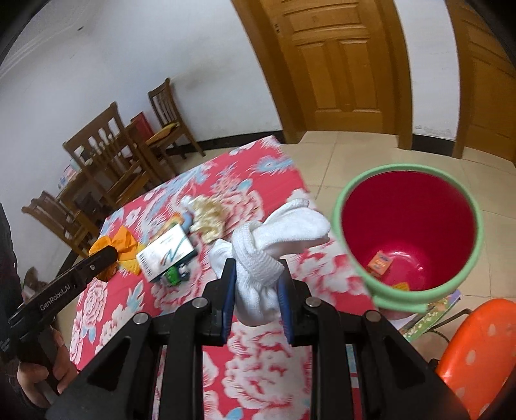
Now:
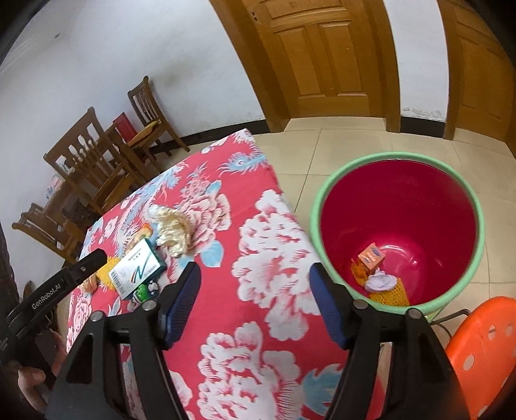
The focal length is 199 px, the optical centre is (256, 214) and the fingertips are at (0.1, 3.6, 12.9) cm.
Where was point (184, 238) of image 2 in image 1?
[220, 226]
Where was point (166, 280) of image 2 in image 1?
[197, 264]
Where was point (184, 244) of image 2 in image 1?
[220, 231]
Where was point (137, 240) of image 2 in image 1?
[168, 227]
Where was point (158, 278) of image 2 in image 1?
[188, 262]
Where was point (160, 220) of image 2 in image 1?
[199, 207]
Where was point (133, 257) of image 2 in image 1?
[165, 241]
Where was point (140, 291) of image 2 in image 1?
[170, 273]
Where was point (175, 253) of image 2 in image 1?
[209, 239]
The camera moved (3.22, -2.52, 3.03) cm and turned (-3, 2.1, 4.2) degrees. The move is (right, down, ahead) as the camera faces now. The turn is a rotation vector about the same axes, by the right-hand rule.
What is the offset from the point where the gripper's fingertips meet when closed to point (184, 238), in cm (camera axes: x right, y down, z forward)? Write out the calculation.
In image 1: (220, 226)
Lens distortion: too large to triangulate
Estimated depth ≈ 23.8 cm
Right of the camera ≈ -9.1 cm
Down from the camera ≈ 3.1 cm
From the fingertips = (right, down, depth) - fingertips = (-9.1, 3.1, 23.8) - (0.1, 3.6, 12.9) = (-9.2, -0.5, 10.9) cm
Is that point where the fingertips would close? no
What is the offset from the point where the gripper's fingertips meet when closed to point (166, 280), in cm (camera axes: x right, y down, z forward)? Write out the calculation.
In image 1: (197, 264)
Lens distortion: too large to triangulate
Estimated depth ≈ 23.7 cm
Right of the camera ≈ -12.1 cm
Down from the camera ≈ 8.9 cm
From the fingertips = (right, down, depth) - fingertips = (-12.1, 8.9, 23.7) - (0.1, 3.6, 12.9) = (-12.2, 5.3, 10.8) cm
Is that point where the fingertips would close? no
